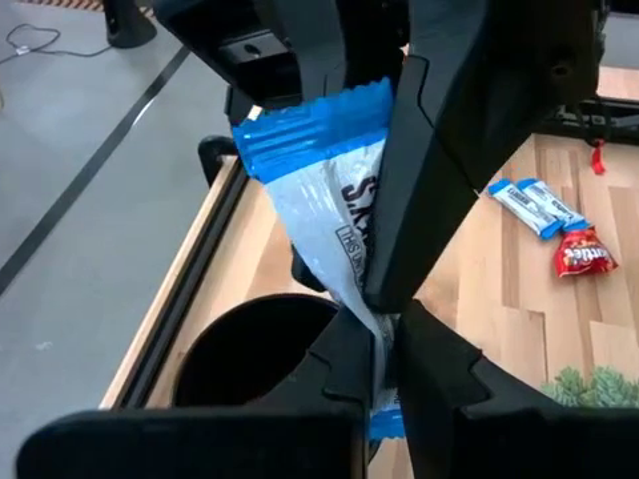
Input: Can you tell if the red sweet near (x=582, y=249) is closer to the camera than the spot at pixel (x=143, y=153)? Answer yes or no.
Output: yes
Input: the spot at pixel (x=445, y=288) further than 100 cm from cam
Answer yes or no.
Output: no
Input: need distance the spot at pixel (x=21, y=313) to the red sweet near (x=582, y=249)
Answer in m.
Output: 1.603 m
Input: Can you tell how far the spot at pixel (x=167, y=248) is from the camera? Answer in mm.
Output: 1546 mm
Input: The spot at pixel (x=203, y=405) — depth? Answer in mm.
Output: 321 mm
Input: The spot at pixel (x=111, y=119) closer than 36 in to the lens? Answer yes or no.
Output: no
